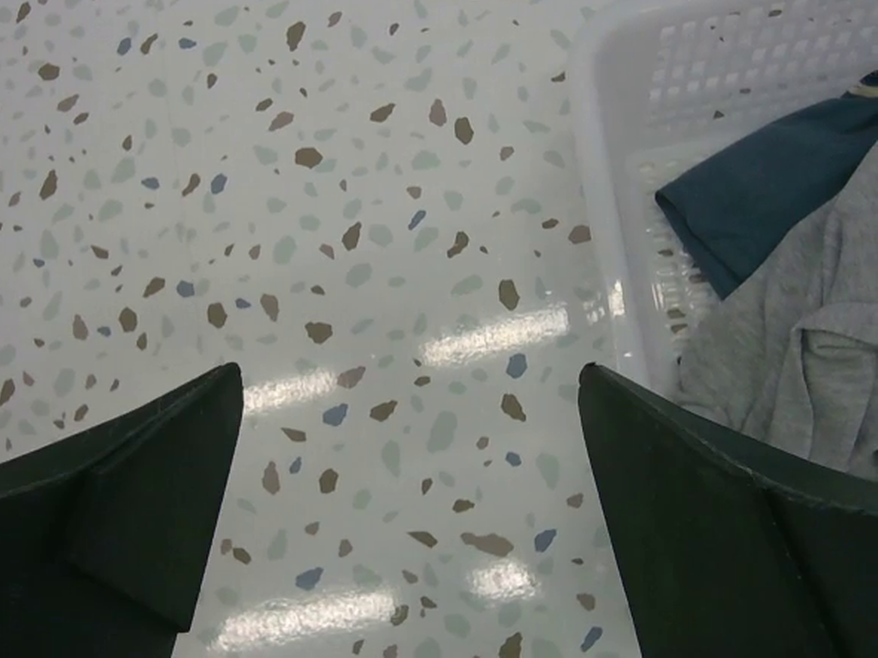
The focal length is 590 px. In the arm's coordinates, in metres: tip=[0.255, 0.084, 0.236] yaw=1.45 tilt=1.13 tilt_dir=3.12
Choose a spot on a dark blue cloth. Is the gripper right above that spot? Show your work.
Dark blue cloth: pixel (753, 190)
Going straight down, the gripper lands at: (493, 425)
Offset right in the picture ≈ 0.157 m
Offset up in the picture ≈ 0.129 m
Picture right, in the arm's axes = (cos(yaw), sin(yaw)) = (cos(1.45), sin(1.45)) = (0.121, 0.993)
Picture up, in the arm's axes = (-sin(yaw), cos(yaw)) = (-0.993, 0.121)
Move = offset right × picture right + offset up × picture up = 0.157 × (0.121, 0.993) + 0.129 × (-0.993, 0.121) = (-0.109, 0.172) m
New position = tip + move = (0.255, 0.084) + (-0.109, 0.172) = (0.146, 0.256) m
Distance to move = √((-0.109)² + 0.172²) = 0.204 m
Lined up (within 0.02 m)? 0.204 ≥ 0.02, so no
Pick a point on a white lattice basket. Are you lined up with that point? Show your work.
White lattice basket: pixel (608, 168)
Going straight down, the gripper lands at: (493, 425)
Offset right in the picture ≈ 0.067 m
Offset up in the picture ≈ 0.111 m
Picture right, in the arm's axes = (cos(yaw), sin(yaw)) = (cos(1.45), sin(1.45)) = (0.121, 0.993)
Picture up, in the arm's axes = (-sin(yaw), cos(yaw)) = (-0.993, 0.121)
Move = offset right × picture right + offset up × picture up = 0.067 × (0.121, 0.993) + 0.111 × (-0.993, 0.121) = (-0.102, 0.080) m
New position = tip + move = (0.255, 0.084) + (-0.102, 0.080) = (0.153, 0.164) m
Distance to move = √((-0.102)² + 0.080²) = 0.130 m
Lined up (within 0.02 m)? 0.130 ≥ 0.02, so no
